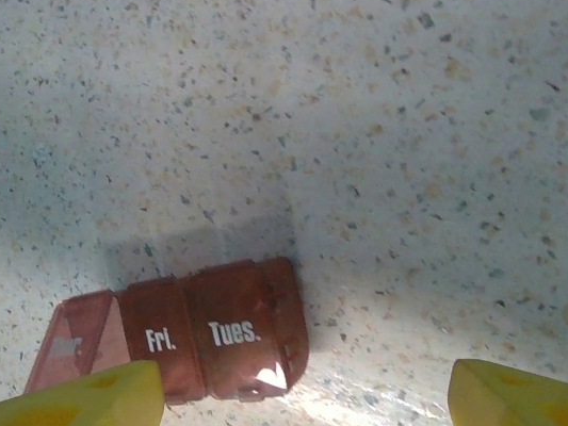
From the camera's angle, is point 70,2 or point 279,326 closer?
point 279,326

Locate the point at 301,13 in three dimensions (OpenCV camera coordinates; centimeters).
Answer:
(0.5, -6.3, 13.3)

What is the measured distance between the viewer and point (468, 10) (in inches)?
4.41

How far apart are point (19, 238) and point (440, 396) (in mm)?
190

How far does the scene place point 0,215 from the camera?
0.201 metres

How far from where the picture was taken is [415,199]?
119mm

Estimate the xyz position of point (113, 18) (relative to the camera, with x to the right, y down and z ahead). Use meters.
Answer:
(-0.066, -0.076, 0.166)

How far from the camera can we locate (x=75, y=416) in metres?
0.067

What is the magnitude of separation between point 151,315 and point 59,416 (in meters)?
0.063

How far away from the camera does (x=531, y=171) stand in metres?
0.107

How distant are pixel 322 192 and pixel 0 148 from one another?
0.530ft

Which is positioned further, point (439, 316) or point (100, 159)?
point (100, 159)

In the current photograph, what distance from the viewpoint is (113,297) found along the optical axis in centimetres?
13.9

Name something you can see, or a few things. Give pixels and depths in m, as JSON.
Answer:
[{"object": "tray", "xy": [203, 334], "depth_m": 0.125}]

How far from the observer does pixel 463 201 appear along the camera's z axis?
11.4 cm

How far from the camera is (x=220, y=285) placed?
122mm

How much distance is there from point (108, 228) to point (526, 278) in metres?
0.151

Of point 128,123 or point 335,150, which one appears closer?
point 335,150
